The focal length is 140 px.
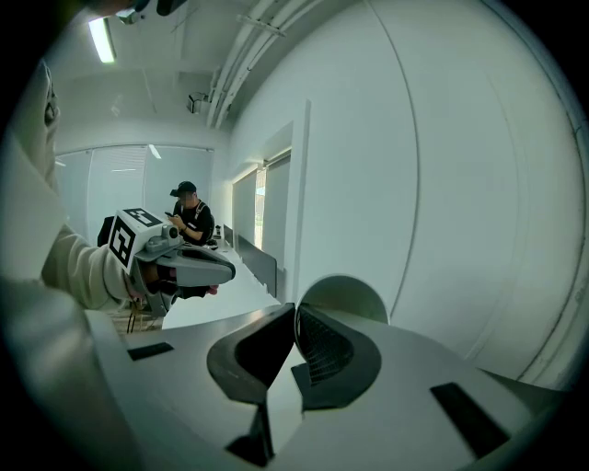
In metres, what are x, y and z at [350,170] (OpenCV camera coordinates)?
(0.189, -0.237, 0.452)

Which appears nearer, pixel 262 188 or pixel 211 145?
pixel 262 188

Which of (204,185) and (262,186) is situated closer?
(262,186)

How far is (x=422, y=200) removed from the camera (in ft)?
0.94

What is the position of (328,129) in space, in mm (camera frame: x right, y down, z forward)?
(133, -465, 506)

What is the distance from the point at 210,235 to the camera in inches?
60.88

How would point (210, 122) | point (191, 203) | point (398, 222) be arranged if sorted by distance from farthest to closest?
point (210, 122) > point (191, 203) > point (398, 222)

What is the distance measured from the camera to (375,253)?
0.40 meters

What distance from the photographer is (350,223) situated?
472mm

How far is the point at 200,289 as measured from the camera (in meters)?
0.20

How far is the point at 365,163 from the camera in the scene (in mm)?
404

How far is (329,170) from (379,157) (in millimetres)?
206

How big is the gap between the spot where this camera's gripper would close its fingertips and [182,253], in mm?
185

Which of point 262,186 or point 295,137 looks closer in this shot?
point 295,137

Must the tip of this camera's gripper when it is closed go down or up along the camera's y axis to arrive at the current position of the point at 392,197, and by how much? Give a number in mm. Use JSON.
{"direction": "up", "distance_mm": 169}

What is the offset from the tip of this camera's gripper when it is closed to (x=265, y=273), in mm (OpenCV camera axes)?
(-181, 165, 696)

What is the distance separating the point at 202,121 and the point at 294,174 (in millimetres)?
2706

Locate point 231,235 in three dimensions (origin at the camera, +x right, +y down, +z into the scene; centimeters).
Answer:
(-82.2, -2.6, 164.9)

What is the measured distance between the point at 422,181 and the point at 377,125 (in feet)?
0.79

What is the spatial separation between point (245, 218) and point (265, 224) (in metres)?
0.56

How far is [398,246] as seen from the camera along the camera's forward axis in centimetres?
34.9

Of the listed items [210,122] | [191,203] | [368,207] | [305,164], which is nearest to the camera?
[368,207]

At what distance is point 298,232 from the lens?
672 millimetres

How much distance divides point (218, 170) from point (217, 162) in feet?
0.51

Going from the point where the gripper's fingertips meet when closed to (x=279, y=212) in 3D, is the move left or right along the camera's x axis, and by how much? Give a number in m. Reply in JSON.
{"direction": "left", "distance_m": 0.142}

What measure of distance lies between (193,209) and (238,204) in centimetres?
76.5

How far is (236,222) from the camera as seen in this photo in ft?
7.14
